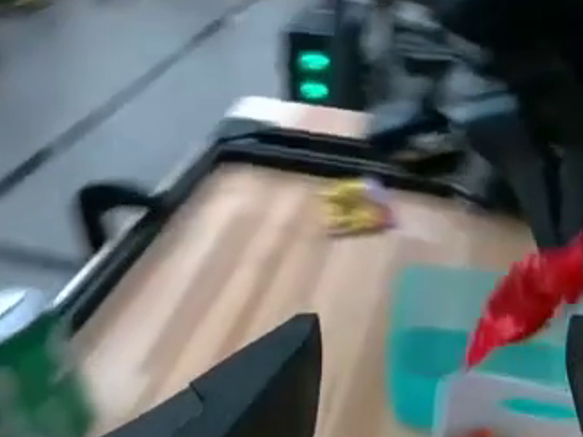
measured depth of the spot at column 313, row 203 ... 683 millimeters.
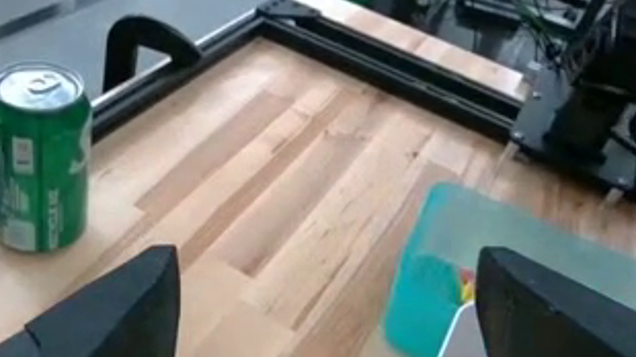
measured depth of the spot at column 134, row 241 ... 481 millimeters.
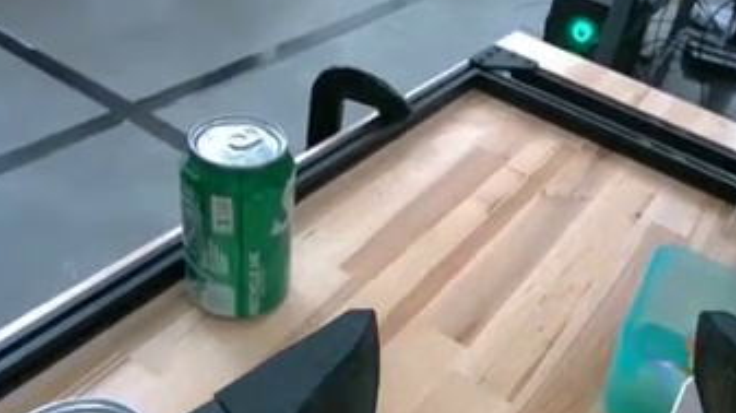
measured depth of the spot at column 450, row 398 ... 440 millimeters.
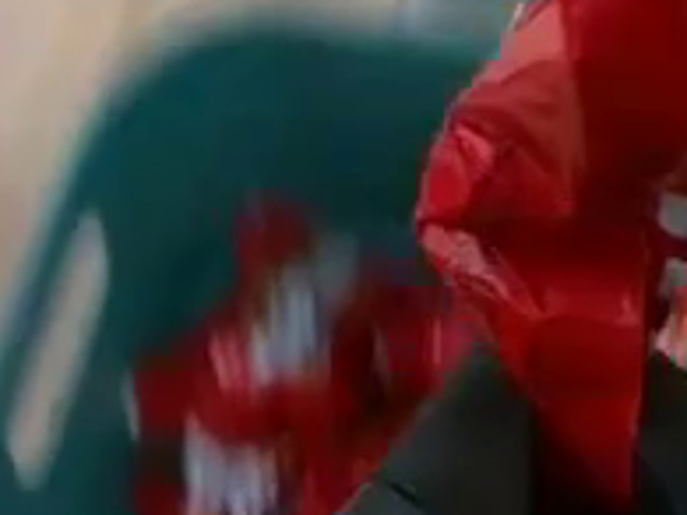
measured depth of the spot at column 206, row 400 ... 246 millimeters.
